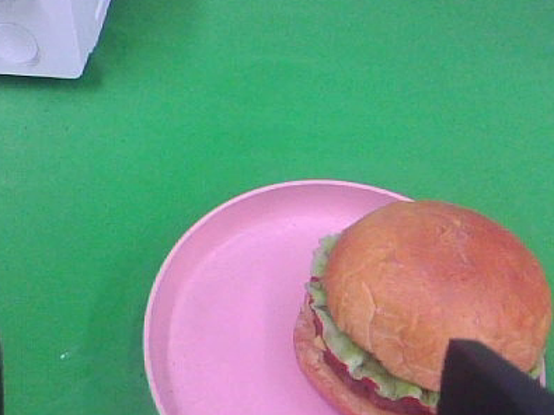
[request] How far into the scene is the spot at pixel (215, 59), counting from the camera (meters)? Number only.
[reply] 0.567
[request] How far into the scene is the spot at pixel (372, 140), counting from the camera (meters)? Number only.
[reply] 0.518
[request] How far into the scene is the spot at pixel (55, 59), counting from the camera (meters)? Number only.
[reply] 0.494
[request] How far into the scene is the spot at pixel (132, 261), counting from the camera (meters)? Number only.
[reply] 0.429
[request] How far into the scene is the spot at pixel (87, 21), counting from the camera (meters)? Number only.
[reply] 0.507
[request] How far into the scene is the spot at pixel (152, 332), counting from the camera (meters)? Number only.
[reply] 0.384
